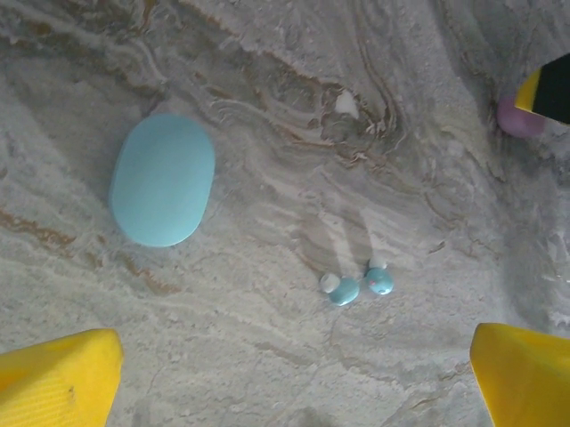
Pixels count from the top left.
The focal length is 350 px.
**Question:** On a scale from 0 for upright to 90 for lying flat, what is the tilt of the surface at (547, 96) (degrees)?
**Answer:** 6

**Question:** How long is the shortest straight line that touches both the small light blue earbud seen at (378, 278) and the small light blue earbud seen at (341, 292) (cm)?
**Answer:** 1.7

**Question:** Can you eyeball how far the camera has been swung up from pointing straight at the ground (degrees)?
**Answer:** 32

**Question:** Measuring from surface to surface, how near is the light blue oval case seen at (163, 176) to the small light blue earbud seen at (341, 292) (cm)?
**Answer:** 9.7

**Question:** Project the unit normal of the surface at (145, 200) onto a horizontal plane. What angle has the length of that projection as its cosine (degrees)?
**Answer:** 86

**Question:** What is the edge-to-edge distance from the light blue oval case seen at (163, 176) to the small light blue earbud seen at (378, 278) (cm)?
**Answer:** 13.4

